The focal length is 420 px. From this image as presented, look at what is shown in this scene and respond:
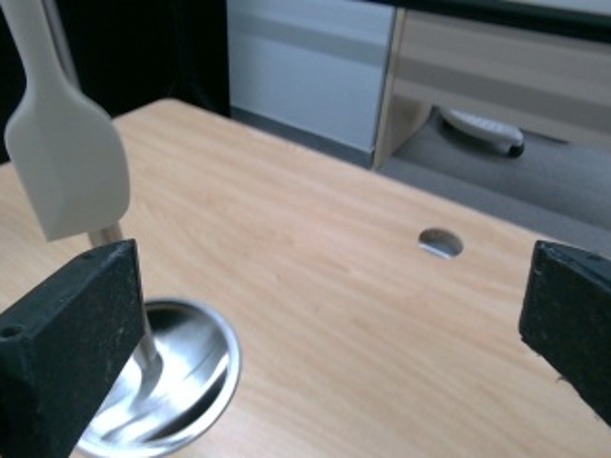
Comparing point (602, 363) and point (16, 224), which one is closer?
point (602, 363)

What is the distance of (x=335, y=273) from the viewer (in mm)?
434

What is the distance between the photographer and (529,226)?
1.510 m

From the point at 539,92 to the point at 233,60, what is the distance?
122.1 cm

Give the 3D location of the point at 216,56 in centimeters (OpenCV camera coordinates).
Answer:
(-36.7, -71.3, 169.8)

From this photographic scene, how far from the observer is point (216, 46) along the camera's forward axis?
167.7 centimetres

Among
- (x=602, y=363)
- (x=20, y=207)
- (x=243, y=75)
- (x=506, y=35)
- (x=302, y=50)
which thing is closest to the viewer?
(x=602, y=363)

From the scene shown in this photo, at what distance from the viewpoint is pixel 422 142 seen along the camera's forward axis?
195.2cm

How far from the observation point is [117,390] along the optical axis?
1.065 ft

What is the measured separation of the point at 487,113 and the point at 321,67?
637 mm

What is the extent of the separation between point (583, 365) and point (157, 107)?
0.742 meters

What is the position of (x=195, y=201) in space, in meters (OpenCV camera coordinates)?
(-0.137, -0.034, 0.515)

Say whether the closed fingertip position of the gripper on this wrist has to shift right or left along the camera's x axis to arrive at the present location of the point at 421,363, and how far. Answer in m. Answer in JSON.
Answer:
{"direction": "right", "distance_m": 0.093}

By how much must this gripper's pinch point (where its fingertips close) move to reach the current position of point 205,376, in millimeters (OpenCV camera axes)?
(-88, 115, 225)

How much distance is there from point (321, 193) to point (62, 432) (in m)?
0.486

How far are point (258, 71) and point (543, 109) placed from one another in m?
1.110

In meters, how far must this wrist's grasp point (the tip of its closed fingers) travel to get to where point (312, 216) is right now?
0.393

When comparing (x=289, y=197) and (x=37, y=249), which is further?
(x=289, y=197)

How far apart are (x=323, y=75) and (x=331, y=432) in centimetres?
152.5

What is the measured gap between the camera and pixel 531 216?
1557 mm

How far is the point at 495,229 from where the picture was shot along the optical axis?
1.662 feet

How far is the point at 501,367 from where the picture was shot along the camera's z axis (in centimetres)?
36.2

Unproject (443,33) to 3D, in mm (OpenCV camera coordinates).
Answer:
(447, -633, 1346)

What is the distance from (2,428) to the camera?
59mm

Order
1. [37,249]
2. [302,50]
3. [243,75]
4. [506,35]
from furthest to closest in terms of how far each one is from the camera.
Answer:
[243,75]
[302,50]
[506,35]
[37,249]

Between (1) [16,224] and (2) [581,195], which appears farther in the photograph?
(2) [581,195]

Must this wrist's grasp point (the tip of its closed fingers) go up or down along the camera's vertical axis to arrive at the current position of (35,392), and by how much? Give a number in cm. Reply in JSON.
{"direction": "down", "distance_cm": 1.7}
